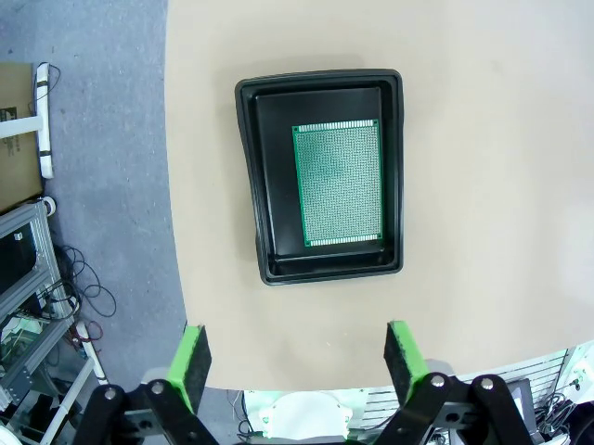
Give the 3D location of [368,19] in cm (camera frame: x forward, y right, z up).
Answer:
(26.1, 6.5, 19.0)

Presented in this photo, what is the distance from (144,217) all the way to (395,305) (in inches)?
44.05

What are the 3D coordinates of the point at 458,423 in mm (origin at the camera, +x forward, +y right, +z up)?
(88, 53, -64)

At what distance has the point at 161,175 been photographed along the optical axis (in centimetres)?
116.3

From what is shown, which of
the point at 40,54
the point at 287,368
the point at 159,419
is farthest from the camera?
the point at 40,54

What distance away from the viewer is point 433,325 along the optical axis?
381 millimetres

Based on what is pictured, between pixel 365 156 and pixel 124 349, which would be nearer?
pixel 365 156

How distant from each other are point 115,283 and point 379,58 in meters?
1.430

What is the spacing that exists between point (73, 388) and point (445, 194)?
1783 mm

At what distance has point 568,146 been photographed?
30.1 cm

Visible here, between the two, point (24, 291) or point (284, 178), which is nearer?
point (284, 178)

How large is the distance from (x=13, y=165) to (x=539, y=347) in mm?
1629

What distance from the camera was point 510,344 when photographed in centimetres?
40.3

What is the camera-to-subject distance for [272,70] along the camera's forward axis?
277 mm

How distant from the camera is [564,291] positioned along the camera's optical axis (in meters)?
0.376

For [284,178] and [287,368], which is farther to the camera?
[287,368]

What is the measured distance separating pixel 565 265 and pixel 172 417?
49.8 centimetres

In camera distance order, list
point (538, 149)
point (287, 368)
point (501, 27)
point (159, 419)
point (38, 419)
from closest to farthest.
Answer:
1. point (159, 419)
2. point (501, 27)
3. point (538, 149)
4. point (287, 368)
5. point (38, 419)

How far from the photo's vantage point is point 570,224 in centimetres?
33.8

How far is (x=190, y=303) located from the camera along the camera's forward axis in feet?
1.180

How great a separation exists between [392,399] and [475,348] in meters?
0.282

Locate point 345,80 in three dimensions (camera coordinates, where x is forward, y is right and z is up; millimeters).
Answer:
(254, 40, 120)

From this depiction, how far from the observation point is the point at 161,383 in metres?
0.099
